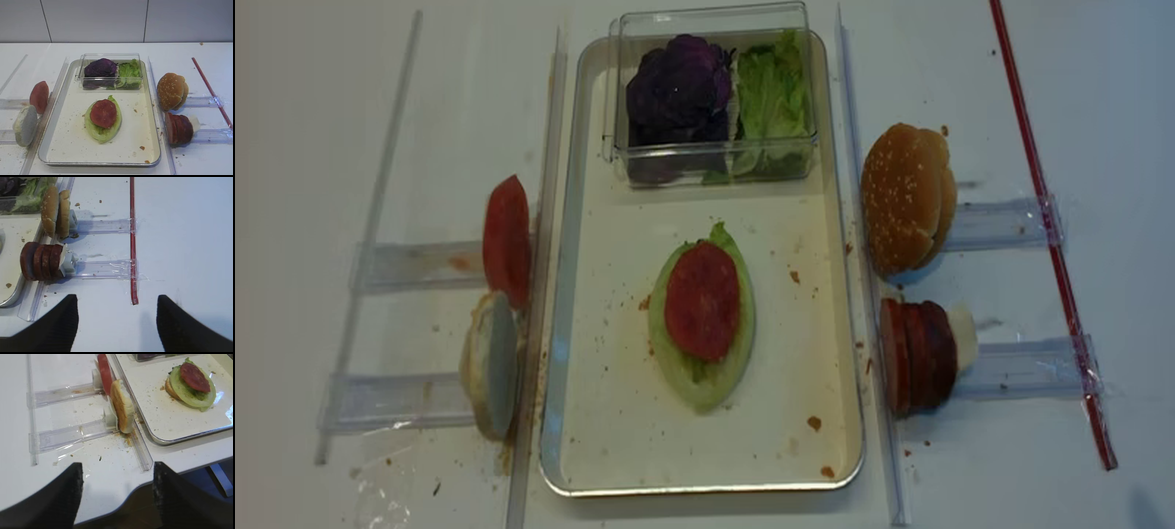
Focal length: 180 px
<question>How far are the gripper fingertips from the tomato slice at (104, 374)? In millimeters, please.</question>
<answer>around 236 millimeters</answer>
